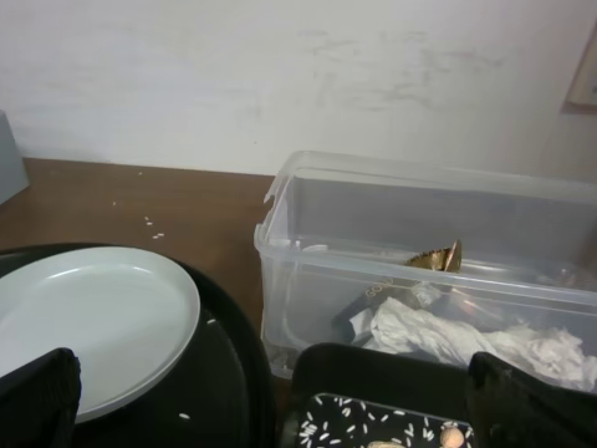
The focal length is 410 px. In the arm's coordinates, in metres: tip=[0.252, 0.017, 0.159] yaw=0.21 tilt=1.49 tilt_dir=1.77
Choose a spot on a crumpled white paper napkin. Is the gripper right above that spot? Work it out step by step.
Crumpled white paper napkin: pixel (460, 336)
Going straight down, the gripper lands: below the picture
Gap right in the picture ≈ 0.136 m
Gap up in the picture ≈ 0.139 m
Picture right, in the arm's axes = (cos(yaw), sin(yaw)) = (cos(0.21), sin(0.21)) = (0.978, 0.208)
Picture up, in the arm's axes = (-sin(yaw), cos(yaw)) = (-0.208, 0.978)
Move = gap right × picture right + gap up × picture up = 0.136 × (0.978, 0.208) + 0.139 × (-0.208, 0.978) = (0.104, 0.164) m
New position = tip + move = (0.252, 0.017) + (0.104, 0.164) = (0.356, 0.181) m
Length of the move = √(0.104² + 0.164²) = 0.194 m
Lined up (within 0.02 m)? 0.194 ≥ 0.02, so no
